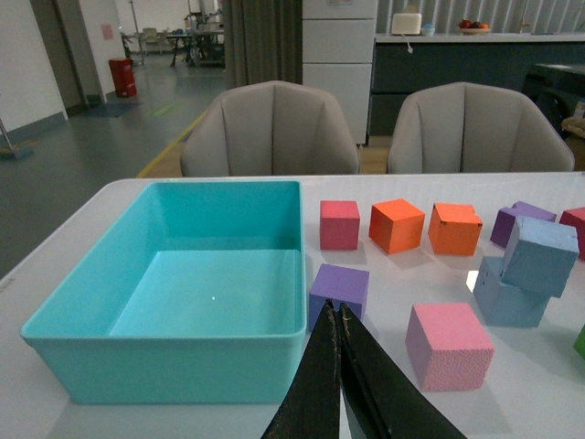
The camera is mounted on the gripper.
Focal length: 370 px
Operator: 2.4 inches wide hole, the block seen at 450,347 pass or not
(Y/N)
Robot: N
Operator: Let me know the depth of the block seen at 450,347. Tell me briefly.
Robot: 12.9 inches from the camera.
